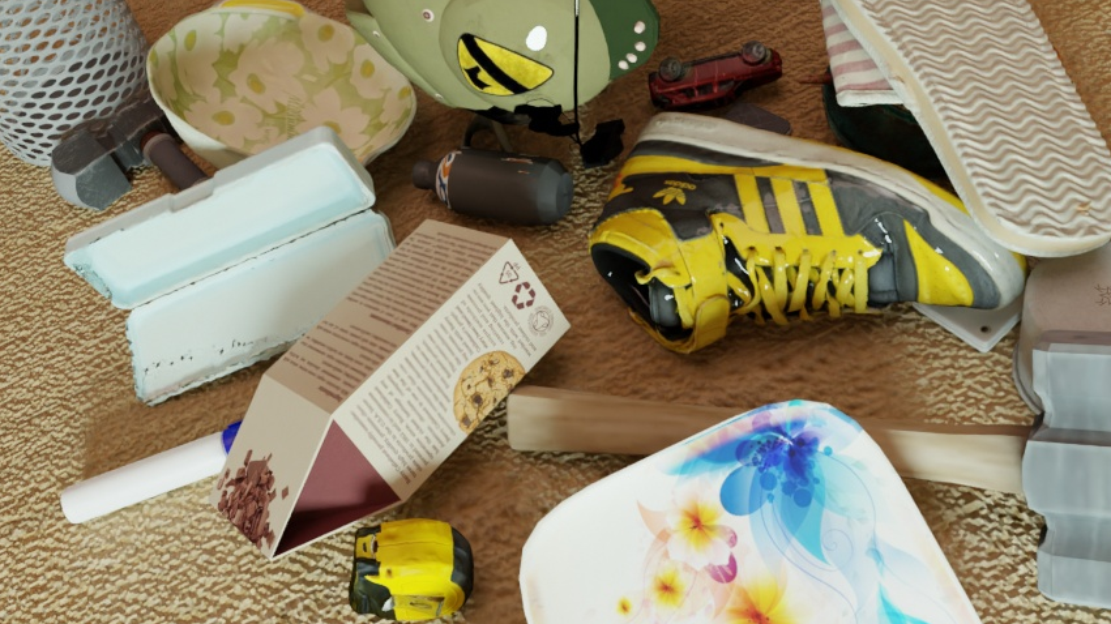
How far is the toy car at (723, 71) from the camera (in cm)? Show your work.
Edge pixels: (649, 92), (782, 65)
Real size across the view ≈ 9.3 cm
Apparent size = √((782 − 649)² + (92 − 65)²) = 136 px
Focal length ≈ 1200 px
Depth = focal length × real size / apparent size = 1200 × 9.3 / 136 = 82.1 cm
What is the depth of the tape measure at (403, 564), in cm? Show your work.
Edge pixels: (351, 570), (474, 569)
Real size across the view ≈ 6.3 cm
Apparent size = √((474 − 351)² + (570 − 569)²) = 123 px
Depth = focal length × real size / apparent size = 1200 × 6.3 / 123 = 61.5 cm
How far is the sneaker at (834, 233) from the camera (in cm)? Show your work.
Edge pixels: (603, 211), (1018, 314)
Real size across the view ≈ 23.9 cm
Apparent size = √((1018 − 603)² + (314 − 211)²) = 428 px
Depth = focal length × real size / apparent size = 1200 × 23.9 / 428 = 67.0 cm
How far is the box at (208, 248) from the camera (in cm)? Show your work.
Edge pixels: (97, 292), (368, 173)
Real size across the view ≈ 18.7 cm
Apparent size = √((368 − 97)² + (292 − 173)²) = 296 px
Depth = focal length × real size / apparent size = 1200 × 18.7 / 296 = 75.8 cm
